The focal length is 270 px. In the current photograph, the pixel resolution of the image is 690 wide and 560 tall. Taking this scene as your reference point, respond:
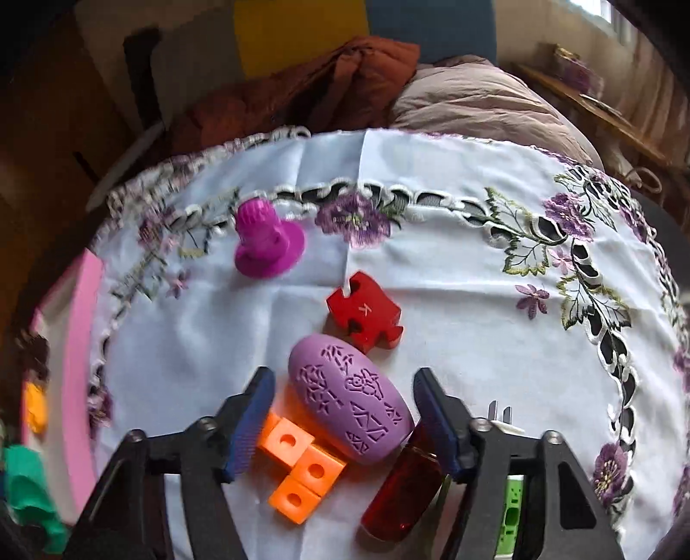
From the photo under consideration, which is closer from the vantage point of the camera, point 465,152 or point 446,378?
point 446,378

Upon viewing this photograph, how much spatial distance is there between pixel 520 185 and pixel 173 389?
0.34m

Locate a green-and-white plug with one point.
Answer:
(510, 512)

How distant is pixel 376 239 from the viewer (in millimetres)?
185

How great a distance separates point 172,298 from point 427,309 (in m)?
0.19

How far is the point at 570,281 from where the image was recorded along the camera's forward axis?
0.15m

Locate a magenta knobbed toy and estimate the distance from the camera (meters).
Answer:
[265,245], 0.172 meters

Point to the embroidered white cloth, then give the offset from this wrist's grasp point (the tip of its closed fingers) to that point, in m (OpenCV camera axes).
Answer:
[453,267], offset (0.073, -0.059, 0.038)

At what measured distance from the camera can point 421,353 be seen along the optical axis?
145mm

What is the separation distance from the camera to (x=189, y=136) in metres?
0.44

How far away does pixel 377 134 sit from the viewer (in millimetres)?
251

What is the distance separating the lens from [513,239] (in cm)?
17.2

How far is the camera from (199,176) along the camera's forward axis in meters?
0.27

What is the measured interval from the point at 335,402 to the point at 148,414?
5.54 inches

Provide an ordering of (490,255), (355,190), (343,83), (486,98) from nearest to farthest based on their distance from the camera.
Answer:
1. (490,255)
2. (355,190)
3. (486,98)
4. (343,83)

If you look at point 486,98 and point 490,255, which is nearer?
point 490,255

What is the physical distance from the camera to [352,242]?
186 millimetres

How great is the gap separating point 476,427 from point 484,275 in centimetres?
12.2

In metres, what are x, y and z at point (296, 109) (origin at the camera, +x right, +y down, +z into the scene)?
(-0.089, -0.369, 0.405)

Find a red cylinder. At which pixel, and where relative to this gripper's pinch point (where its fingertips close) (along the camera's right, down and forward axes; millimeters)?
(400, 499), offset (24, 51, -38)

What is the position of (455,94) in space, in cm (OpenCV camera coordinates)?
(18.8, -34.9, 31.4)
